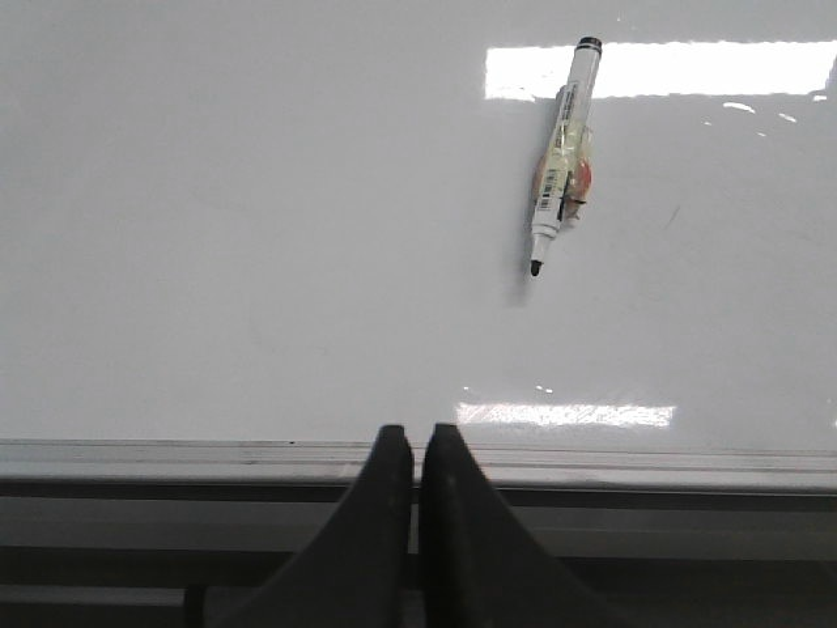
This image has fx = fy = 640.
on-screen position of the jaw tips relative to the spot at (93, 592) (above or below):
above
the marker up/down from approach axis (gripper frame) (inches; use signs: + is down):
-1.0
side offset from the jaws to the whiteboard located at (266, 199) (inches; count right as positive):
-3.2
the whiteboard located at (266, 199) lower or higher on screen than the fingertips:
higher
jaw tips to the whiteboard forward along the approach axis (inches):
10.0
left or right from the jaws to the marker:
right
